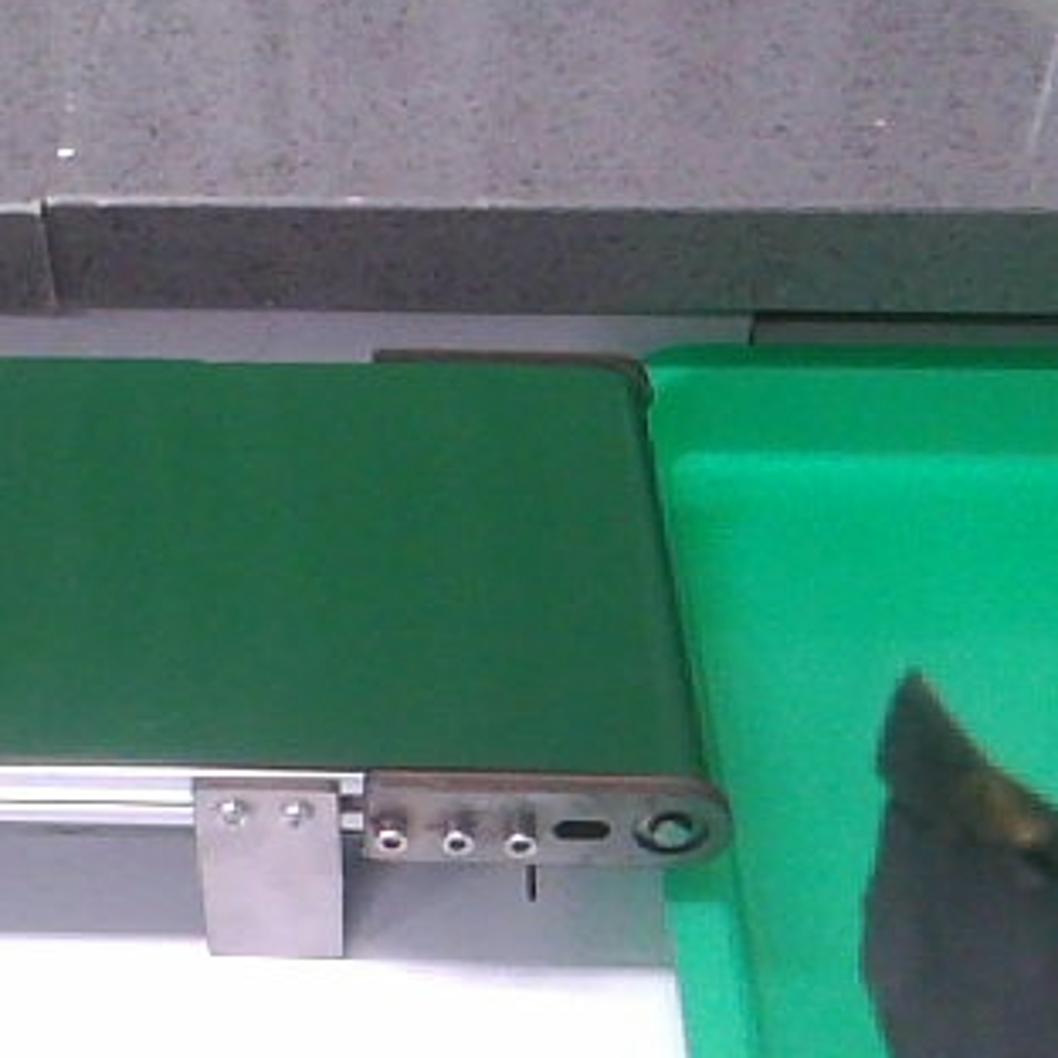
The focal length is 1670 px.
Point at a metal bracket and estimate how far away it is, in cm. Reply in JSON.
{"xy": [266, 832], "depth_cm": 38.4}
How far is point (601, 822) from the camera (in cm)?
37.3
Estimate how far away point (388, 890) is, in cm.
43.2
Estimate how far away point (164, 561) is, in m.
0.426
